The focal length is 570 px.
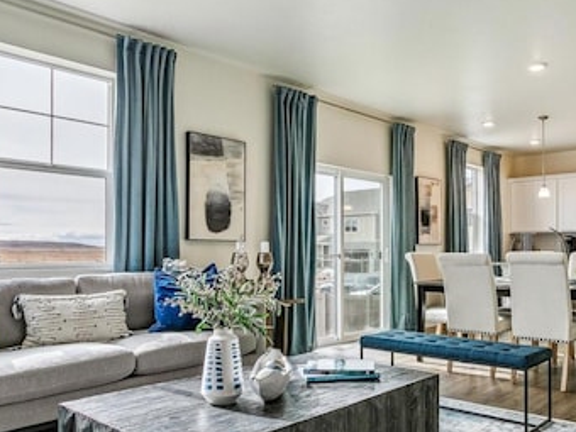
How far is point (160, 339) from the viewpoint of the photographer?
11.4 ft

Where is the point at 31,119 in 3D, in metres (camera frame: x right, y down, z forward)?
(-1.71, -0.63, 4.07)

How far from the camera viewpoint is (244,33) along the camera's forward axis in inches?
172

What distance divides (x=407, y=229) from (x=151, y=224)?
340 cm

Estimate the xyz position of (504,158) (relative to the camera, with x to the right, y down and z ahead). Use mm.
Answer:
(3502, -922, 9054)

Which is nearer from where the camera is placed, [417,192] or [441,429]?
[441,429]

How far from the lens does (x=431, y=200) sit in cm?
726

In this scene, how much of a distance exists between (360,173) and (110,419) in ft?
15.5

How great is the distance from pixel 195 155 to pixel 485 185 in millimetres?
5284

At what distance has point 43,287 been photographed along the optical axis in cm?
359

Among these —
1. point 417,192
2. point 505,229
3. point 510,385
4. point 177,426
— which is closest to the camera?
point 177,426

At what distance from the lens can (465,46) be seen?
4496 millimetres

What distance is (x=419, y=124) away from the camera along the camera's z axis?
7173 millimetres

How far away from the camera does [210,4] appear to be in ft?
12.8

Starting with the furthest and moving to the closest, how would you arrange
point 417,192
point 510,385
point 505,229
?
point 505,229, point 417,192, point 510,385

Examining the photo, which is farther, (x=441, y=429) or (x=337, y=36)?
(x=337, y=36)

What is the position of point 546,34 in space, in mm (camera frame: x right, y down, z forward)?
(1916, -1332, 4195)

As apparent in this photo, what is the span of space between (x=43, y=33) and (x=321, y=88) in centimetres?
262

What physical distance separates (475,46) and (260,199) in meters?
2.21

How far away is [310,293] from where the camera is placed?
17.6 ft

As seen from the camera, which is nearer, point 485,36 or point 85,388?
point 85,388

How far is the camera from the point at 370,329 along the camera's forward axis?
6.56 metres

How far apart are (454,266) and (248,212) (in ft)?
6.09
